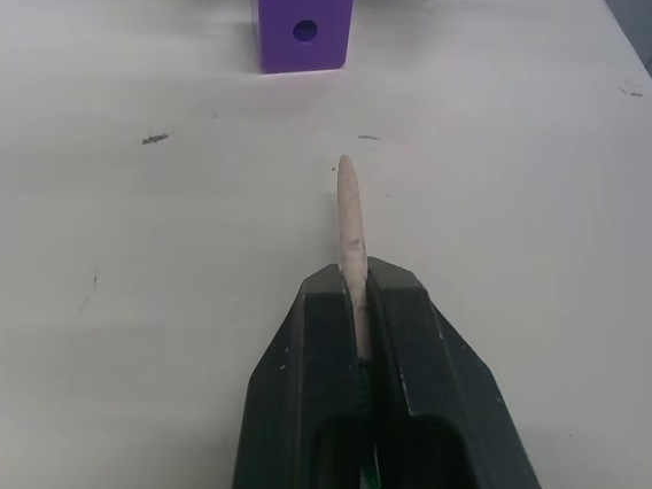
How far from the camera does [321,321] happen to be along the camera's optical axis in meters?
0.069

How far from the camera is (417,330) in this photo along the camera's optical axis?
0.223 feet

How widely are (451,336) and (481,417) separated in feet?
0.043

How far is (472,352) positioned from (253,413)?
3.3 cm

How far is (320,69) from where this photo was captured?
0.542ft

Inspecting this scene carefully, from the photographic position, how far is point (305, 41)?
155mm

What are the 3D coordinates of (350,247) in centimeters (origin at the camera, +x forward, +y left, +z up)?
(9.3, -0.5, -0.1)

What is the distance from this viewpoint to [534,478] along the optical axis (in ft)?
0.185

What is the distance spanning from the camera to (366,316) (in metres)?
0.080

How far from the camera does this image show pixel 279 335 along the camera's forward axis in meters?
0.072

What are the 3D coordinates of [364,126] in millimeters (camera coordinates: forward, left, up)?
(156, -13, 41)

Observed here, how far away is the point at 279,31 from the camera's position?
0.150 m

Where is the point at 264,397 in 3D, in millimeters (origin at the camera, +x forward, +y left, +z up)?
(62, 8, -21)

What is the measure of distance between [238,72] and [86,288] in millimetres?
98

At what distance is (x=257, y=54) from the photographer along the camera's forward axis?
17.5 centimetres
